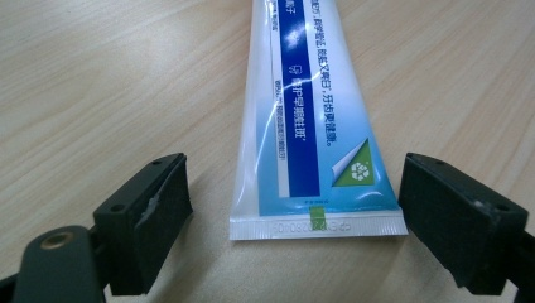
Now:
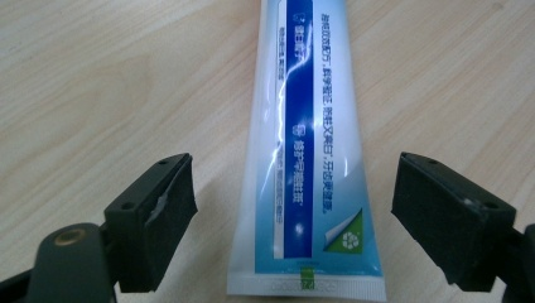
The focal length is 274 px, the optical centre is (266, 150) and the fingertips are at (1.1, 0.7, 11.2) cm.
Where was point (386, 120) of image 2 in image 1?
[381, 79]
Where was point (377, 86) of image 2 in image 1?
[368, 52]
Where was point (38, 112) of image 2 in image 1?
[39, 88]
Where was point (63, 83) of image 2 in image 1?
[67, 64]
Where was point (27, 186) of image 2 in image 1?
[19, 152]
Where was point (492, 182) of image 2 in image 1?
[498, 124]
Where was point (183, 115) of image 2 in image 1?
[182, 83]
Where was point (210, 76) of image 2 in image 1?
[207, 52]
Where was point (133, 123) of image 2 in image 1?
[132, 92]
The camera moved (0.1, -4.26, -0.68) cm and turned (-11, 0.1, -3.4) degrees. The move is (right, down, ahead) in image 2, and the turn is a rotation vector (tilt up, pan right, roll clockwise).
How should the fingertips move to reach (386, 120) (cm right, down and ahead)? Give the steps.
Match in image 1: (381, 79)
Lens distortion: small
Without the rotation = (381, 79) rotated by (11, -0.1, 3.4) degrees = (394, 27)
Disparity in y = 27 - 120 = -93 px
Pixels from centre = 27 - 150 = -123 px
Depth = (focal length * move down - pixels from centre * move ahead) / disparity = (274 * (-4.26) - (-123) * (-0.68)) / (-93) = (-1167.24 - 83.64) / (-93) = -1250.88 / (-93) = 13.5 cm
Right of the camera = (x - centre x) * depth / focal length = (386 - 266) * 13.5 / 274 = 5.9 cm
Down from the camera = (y - centre y) * depth / focal length = (120 - 150) * 13.5 / 274 = -1.5 cm
From the fingertips = (right, down, depth) - fingertips = (5.9, -1.5, 13.5) - (1.1, 0.7, 11.2) = (4.8, -2.2, 2.3) cm
Would closing now pinch that exact spot? no
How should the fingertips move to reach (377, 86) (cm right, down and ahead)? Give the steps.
Match in image 1: (368, 52)
Lens distortion: small
Without the rotation = (368, 52) rotated by (11, -0.1, 3.4) degrees = (385, -5)
Disparity in y = -5 - 86 = -91 px
Pixels from centre = -5 - 150 = -155 px
Depth = (focal length * move down - pixels from centre * move ahead) / disparity = (274 * (-4.26) - (-155) * (-0.68)) / (-91) = (-1167.24 - 105.4) / (-91) = -1272.64 / (-91) = 14.0 cm
Right of the camera = (x - centre x) * depth / focal length = (377 - 266) * 14.0 / 274 = 5.7 cm
Down from the camera = (y - centre y) * depth / focal length = (86 - 150) * 14.0 / 274 = -3.3 cm
From the fingertips = (right, down, depth) - fingertips = (5.7, -3.3, 14.0) - (1.1, 0.7, 11.2) = (4.6, -4.0, 2.8) cm
Would closing now pinch that exact spot? no
